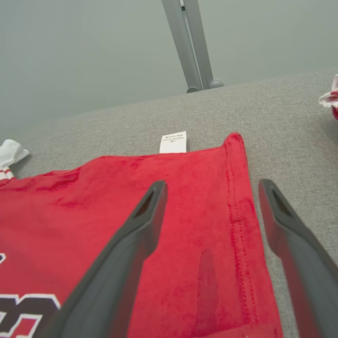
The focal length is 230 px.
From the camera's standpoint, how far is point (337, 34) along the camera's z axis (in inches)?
18.58

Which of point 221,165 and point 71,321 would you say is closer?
point 71,321

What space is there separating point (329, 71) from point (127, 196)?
312 mm

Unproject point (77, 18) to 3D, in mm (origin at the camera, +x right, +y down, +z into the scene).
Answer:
(-213, -356, 569)

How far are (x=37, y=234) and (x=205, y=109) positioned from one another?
22.4 centimetres

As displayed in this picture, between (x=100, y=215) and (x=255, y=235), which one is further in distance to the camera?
(x=100, y=215)

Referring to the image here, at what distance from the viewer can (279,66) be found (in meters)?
0.552

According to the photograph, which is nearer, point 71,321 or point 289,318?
point 71,321

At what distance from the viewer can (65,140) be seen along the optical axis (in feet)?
1.132

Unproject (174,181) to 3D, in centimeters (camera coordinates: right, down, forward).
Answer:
(0.5, 1.2, 20.6)

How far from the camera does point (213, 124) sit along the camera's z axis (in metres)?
0.262

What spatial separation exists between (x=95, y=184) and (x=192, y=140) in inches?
4.19

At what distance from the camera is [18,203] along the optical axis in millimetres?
258

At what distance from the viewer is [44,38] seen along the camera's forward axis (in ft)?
2.028

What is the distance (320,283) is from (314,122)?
20.3 centimetres

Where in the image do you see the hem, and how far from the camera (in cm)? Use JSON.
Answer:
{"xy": [238, 187], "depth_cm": 17.4}

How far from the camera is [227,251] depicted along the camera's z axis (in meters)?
0.146

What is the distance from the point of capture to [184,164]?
0.216 meters
